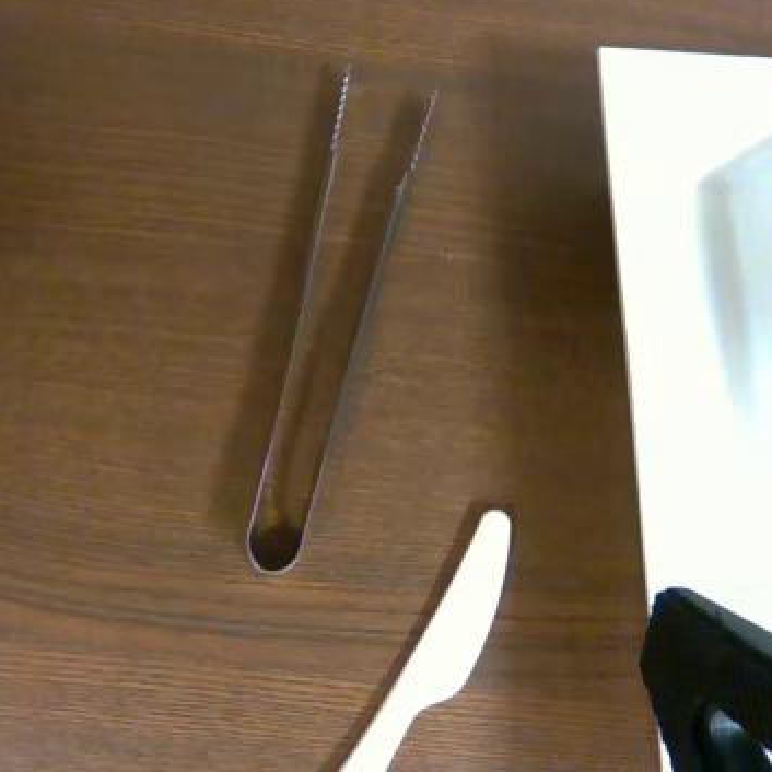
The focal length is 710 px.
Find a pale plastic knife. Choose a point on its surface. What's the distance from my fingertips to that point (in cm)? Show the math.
Where the fingertips would meet: pixel (308, 631), depth ~ 9.5 cm
Pale plastic knife: pixel (436, 672), depth ~ 27.3 cm
Forward = object depth - fingertip depth = 27.3 - 9.5 = 17.8 cm
Right of the fingertips ~ 4.8 cm
Down from the fingertips ~ 7.9 cm
Total distance = sqrt(forward**2 + right**2 + down**2) = sqrt(17.8**2 + 4.8**2 + 7.9**2) = 20.1 cm
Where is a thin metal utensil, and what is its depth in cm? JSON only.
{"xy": [272, 534], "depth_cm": 28.6}
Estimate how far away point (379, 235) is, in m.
0.322
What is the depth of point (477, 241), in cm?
32.3
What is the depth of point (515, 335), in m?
0.311
